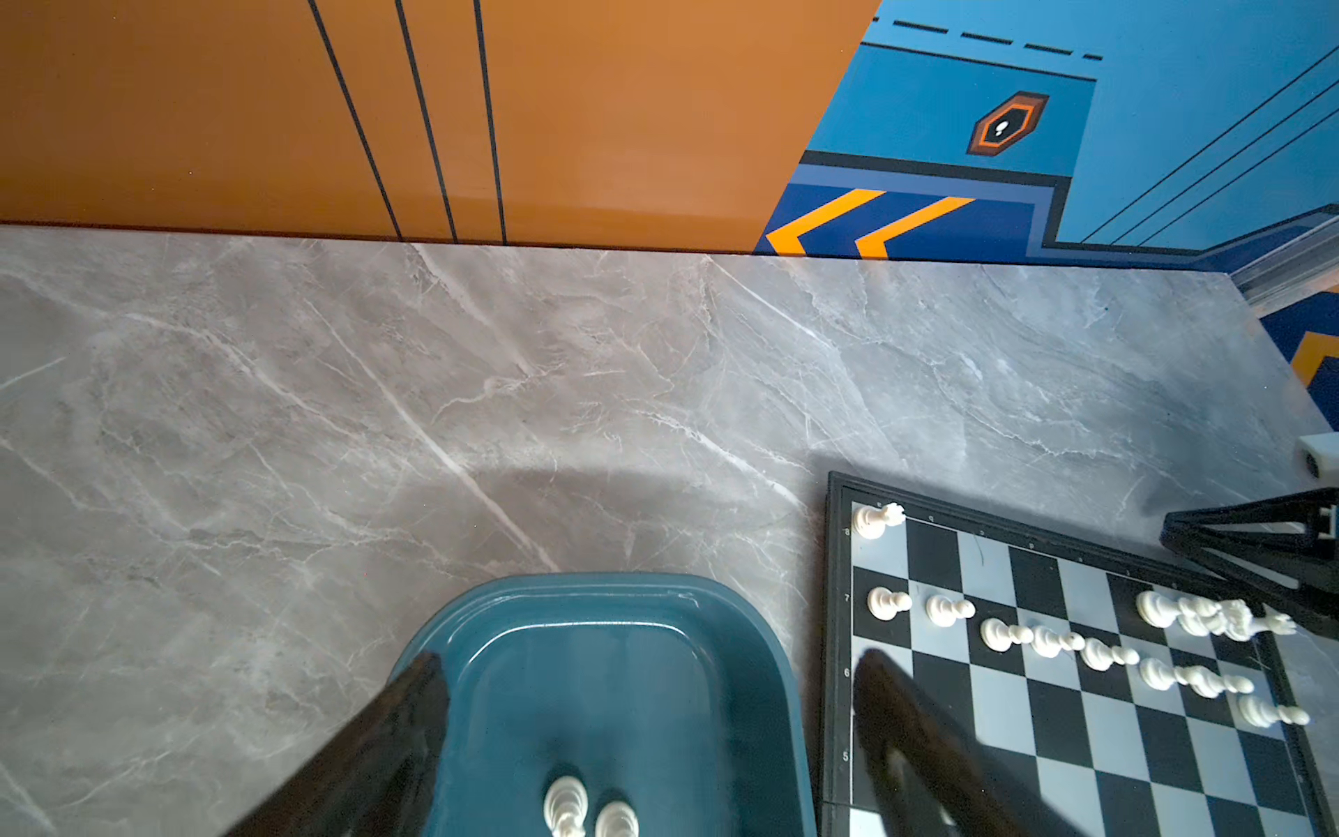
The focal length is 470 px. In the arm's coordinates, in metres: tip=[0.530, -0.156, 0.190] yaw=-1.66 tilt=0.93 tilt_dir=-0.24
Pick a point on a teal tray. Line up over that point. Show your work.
Teal tray: at (621, 678)
Going straight down, the gripper lands at: (582, 666)
Offset right in the picture: about 0.021 m
Offset up in the picture: about -0.005 m
Picture right, in the arm's axes = (cos(yaw), sin(yaw)) = (cos(-1.66), sin(-1.66)) = (-0.089, -0.996)
Picture up, in the arm's axes = (-sin(yaw), cos(yaw)) = (0.996, -0.089)
Move = offset right * picture right + offset up * picture up = 0.021 * (-0.089, -0.996) + (-0.005) * (0.996, -0.089) = (-0.007, -0.020) m
Goal = tip + move = (0.530, -0.156) + (-0.007, -0.020) = (0.523, -0.176) m
Distance to move = sqrt((-0.007)^2 + (-0.020)^2) = 0.021 m
Lined up to begin with (within 0.02 m)? 0.021 >= 0.02, so no
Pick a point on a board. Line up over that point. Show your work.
Board: at (1151, 762)
Going straight down, the gripper lands at: (582, 666)
Offset right in the picture: about 0.318 m
Offset up in the picture: about -0.048 m
Picture right, in the arm's axes = (cos(yaw), sin(yaw)) = (cos(-1.66), sin(-1.66)) = (-0.089, -0.996)
Picture up, in the arm's axes = (-sin(yaw), cos(yaw)) = (0.996, -0.089)
Move = offset right * picture right + offset up * picture up = 0.318 * (-0.089, -0.996) + (-0.048) * (0.996, -0.089) = (-0.076, -0.312) m
Goal = tip + move = (0.530, -0.156) + (-0.076, -0.312) = (0.454, -0.468) m
Distance to move = sqrt((-0.076)^2 + (-0.312)^2) = 0.321 m
Lined up to begin with (within 0.02 m)? 0.321 >= 0.02, so no
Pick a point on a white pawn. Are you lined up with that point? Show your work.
White pawn: at (872, 521)
Going straight down, the gripper lands at: (582, 666)
Offset right in the picture: about 0.168 m
Offset up in the picture: about 0.071 m
Picture right, in the arm's axes = (cos(yaw), sin(yaw)) = (cos(-1.66), sin(-1.66)) = (-0.089, -0.996)
Picture up, in the arm's axes = (-sin(yaw), cos(yaw)) = (0.996, -0.089)
Move = offset right * picture right + offset up * picture up = 0.168 * (-0.089, -0.996) + 0.071 * (0.996, -0.089) = (0.056, -0.174) m
Goal = tip + move = (0.530, -0.156) + (0.056, -0.174) = (0.586, -0.330) m
Distance to move = sqrt(0.056^2 + (-0.174)^2) = 0.183 m
Lined up (within 0.02 m)? 0.183 >= 0.02, so no
